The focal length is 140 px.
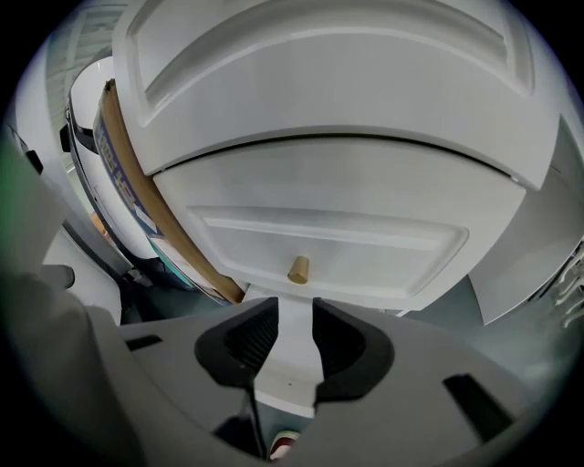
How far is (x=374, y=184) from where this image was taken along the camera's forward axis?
0.234 ft

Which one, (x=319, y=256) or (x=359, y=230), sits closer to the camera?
(x=359, y=230)

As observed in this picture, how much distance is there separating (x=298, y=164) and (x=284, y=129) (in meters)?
0.022

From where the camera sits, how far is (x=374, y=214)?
8.5cm

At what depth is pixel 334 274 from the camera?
0.475 ft

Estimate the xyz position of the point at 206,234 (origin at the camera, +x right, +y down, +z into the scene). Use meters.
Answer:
(-0.120, 0.003, 0.168)

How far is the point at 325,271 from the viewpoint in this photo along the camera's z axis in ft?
0.479

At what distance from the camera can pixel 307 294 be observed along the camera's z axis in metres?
0.197

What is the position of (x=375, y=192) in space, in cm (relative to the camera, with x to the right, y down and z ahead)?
(4.8, -2.4, 7.4)

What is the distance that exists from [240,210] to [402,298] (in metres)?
0.222

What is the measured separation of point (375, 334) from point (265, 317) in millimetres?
68

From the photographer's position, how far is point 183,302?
0.517 m

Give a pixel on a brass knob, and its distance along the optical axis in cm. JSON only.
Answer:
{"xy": [298, 269], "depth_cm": 12.7}

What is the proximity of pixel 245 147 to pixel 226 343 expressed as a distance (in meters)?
0.110

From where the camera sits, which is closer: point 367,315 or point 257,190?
point 367,315

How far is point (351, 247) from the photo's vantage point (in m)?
0.112

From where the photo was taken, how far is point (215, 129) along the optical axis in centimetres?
6.4

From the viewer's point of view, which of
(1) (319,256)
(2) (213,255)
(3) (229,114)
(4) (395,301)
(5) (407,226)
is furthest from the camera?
(2) (213,255)
